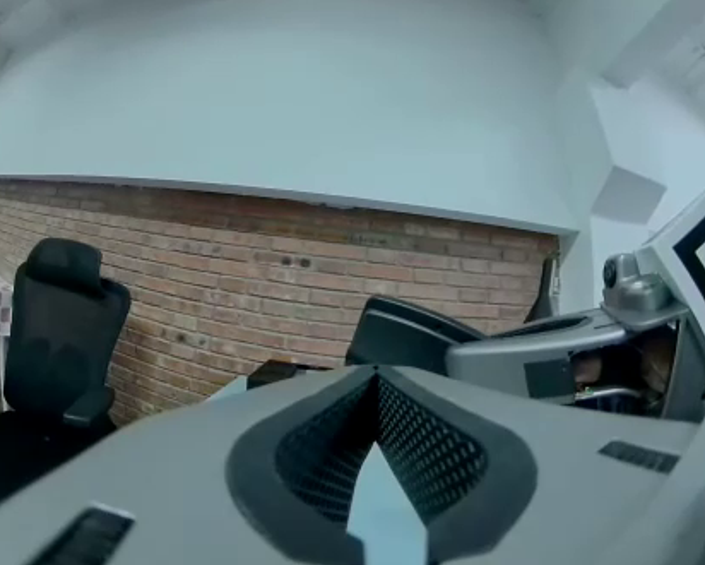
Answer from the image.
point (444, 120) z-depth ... 79.6cm
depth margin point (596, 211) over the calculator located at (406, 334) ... 53.3cm
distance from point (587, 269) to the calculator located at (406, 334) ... 101.1cm
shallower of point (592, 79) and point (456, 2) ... point (592, 79)
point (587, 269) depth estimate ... 74.4cm
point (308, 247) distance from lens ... 92.5cm
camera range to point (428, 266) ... 91.5cm
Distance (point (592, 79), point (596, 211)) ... 58.3cm
